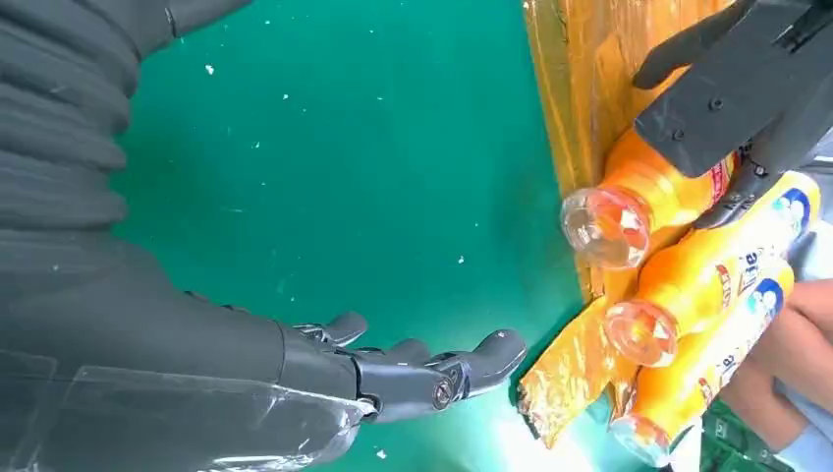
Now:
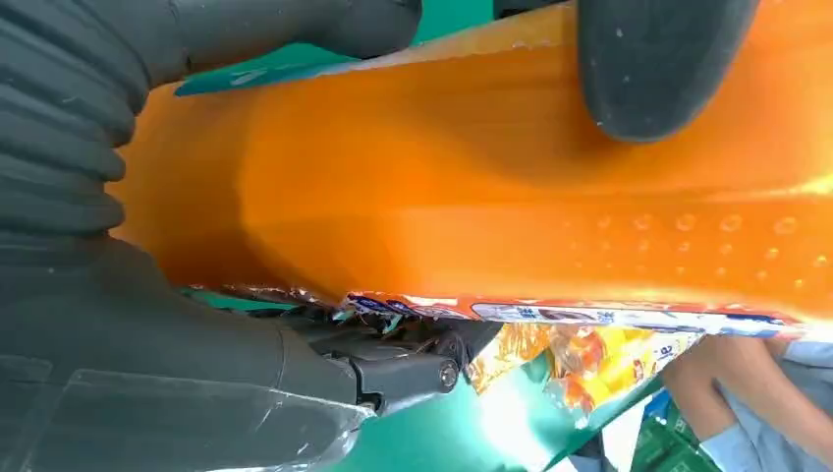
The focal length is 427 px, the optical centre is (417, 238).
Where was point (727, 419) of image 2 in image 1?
[797, 422]
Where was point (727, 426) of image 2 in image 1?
[800, 430]
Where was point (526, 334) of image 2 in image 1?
[586, 374]
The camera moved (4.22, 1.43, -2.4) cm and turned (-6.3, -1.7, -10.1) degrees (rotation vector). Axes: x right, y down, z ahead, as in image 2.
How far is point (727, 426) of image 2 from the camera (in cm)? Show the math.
Same point in image 1: (800, 430)
Lens distortion: small
With the camera's turn undone = (800, 430) rotated by (6.3, 1.7, 10.1) degrees = (768, 443)
Disparity in x = 768 - 727 = 41 px
Pixels from centre = 768 - 417 = 351 px
Depth = (focal length × move right - pixels from centre × move ahead) / disparity = (427 × 4.22 - 351 × (-2.4)) / 41 = (1801.94 - (-842.4)) / 41 = 2644.34 / 41 = 64.5 cm
